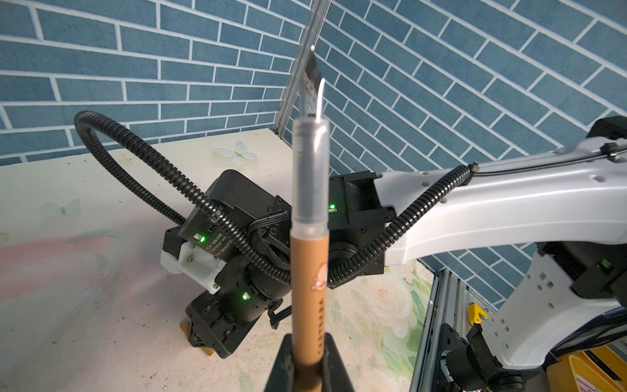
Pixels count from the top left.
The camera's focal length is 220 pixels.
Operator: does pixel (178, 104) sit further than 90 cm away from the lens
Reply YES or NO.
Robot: NO
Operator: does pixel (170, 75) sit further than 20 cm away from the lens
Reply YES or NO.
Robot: YES
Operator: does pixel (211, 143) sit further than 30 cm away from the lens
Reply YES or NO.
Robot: YES
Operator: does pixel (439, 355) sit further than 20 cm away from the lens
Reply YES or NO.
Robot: YES
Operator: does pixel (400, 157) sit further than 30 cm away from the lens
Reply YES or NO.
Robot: YES
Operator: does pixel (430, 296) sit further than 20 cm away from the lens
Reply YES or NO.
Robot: YES
